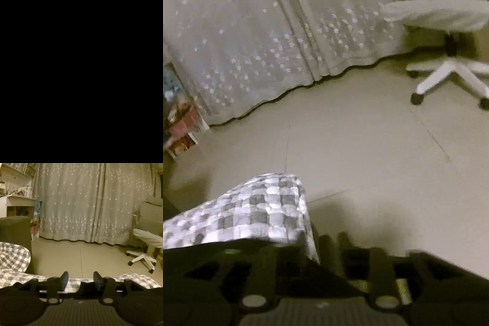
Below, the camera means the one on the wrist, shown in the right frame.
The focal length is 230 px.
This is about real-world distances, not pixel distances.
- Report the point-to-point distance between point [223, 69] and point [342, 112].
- 0.96 m
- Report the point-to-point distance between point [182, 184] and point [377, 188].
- 1.19 m
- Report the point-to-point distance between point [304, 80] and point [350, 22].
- 0.52 m
